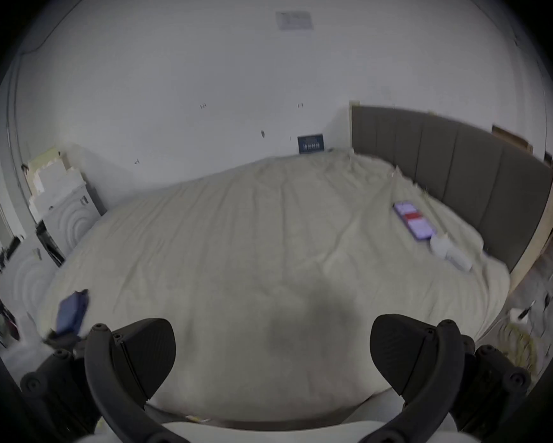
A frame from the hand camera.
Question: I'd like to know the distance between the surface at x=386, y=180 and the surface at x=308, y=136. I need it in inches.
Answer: Approx. 27.3 in

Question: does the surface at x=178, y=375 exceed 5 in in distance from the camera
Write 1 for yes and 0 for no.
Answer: 1

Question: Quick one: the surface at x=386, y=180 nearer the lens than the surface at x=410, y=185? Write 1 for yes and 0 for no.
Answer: 0

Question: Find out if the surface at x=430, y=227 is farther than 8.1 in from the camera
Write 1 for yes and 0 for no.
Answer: 1

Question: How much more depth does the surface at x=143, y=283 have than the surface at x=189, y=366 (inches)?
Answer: Approx. 6.8 in

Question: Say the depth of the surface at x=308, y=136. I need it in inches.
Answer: Approx. 44.1 in

